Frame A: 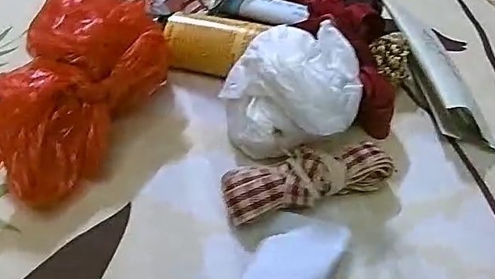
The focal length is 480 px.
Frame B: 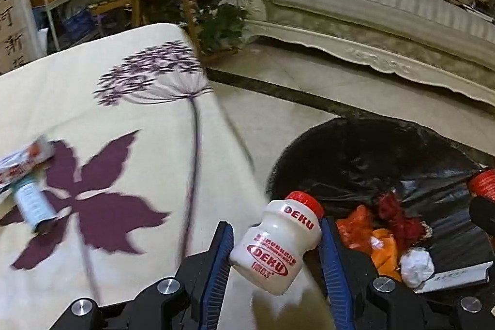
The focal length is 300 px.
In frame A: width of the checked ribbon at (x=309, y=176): 1.8 cm.
